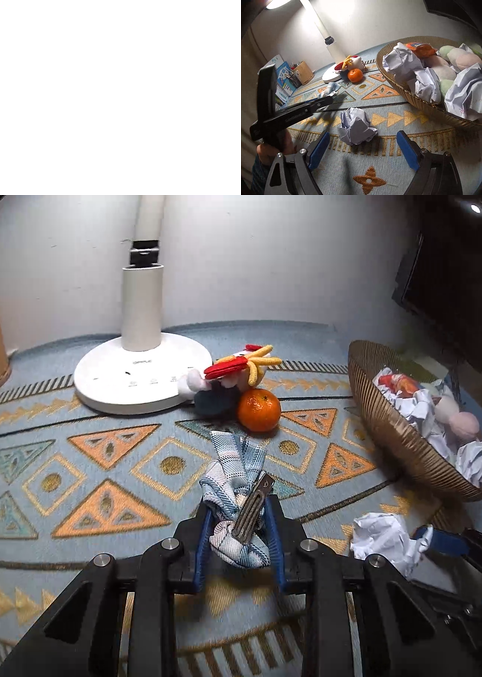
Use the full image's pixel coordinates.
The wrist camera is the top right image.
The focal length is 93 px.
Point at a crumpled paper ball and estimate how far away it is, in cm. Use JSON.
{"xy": [356, 126], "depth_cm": 10.7}
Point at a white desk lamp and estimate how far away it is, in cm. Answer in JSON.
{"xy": [331, 49], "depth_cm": 29.8}
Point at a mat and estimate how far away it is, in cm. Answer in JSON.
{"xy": [376, 164], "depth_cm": 10.5}
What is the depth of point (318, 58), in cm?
41.5
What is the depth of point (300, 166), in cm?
4.7
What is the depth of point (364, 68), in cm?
26.9
